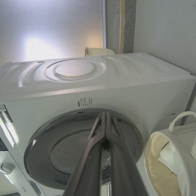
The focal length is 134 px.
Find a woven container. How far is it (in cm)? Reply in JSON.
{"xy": [98, 51], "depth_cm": 108.9}
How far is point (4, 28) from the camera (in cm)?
103.8
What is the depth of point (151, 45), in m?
0.828
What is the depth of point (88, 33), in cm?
123.5
